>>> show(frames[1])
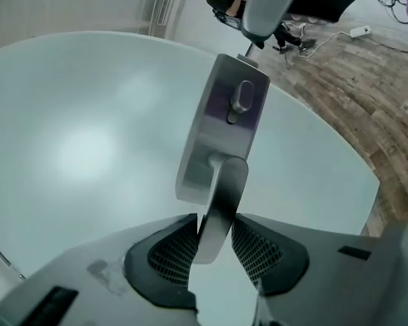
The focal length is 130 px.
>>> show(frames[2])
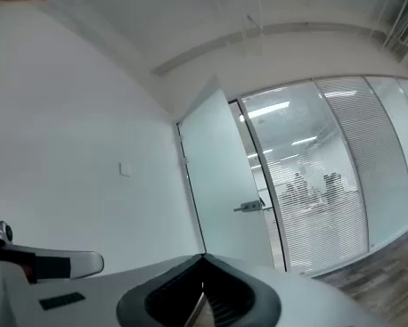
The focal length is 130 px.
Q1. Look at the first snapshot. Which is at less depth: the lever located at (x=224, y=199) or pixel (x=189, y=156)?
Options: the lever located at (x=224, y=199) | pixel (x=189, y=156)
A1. the lever located at (x=224, y=199)

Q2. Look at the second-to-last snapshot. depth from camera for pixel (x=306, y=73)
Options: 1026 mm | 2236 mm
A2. 1026 mm

